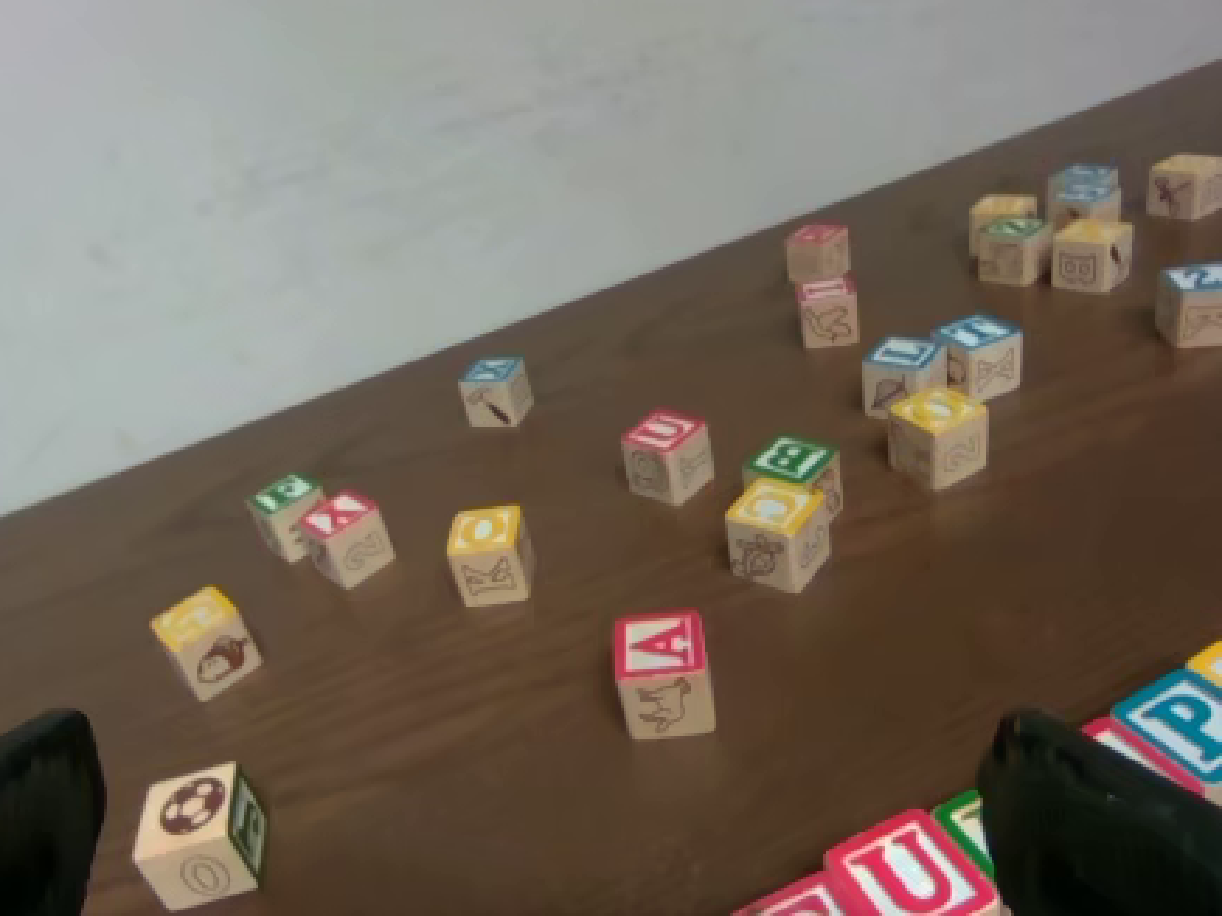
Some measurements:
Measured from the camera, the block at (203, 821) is 0.284 meters away.
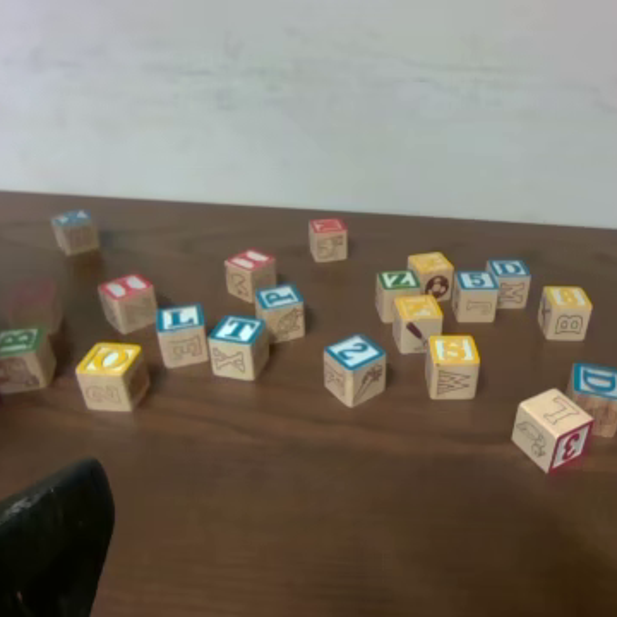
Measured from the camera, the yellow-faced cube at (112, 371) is 0.328 meters away.
